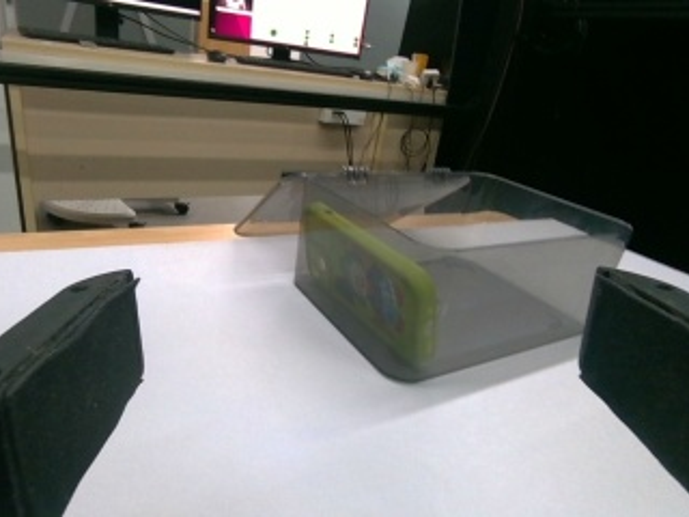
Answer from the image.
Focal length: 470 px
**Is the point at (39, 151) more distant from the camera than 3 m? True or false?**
false

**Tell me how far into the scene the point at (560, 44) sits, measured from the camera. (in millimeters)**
1507 mm

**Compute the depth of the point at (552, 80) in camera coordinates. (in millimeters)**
1576 mm

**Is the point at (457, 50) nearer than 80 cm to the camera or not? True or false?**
false

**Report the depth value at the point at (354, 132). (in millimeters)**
1717 mm

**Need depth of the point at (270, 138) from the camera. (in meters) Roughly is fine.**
1.57 m

